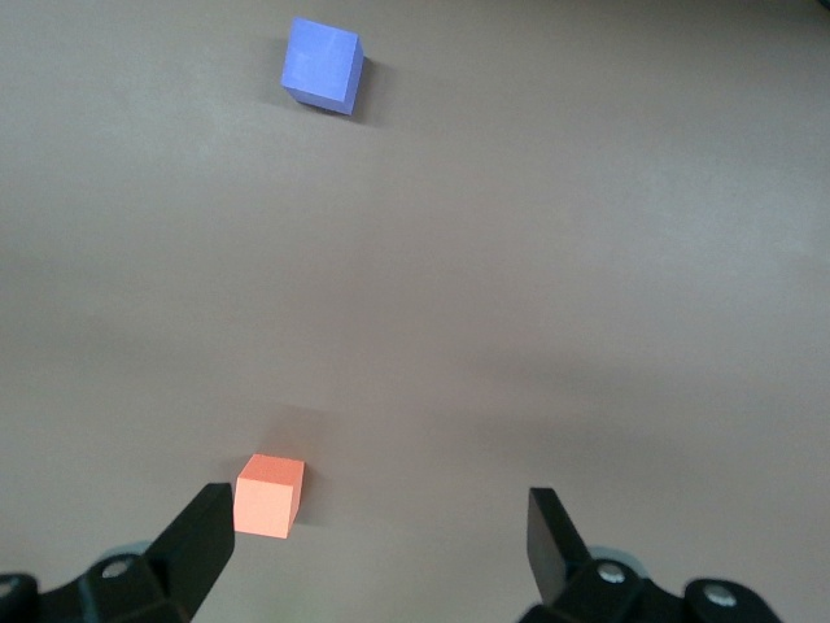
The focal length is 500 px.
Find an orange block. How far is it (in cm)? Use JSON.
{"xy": [269, 483], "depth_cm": 53.2}
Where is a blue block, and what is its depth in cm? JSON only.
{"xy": [324, 57], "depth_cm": 45.2}
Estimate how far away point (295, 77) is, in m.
0.455
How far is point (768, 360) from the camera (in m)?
0.577
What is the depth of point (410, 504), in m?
0.601
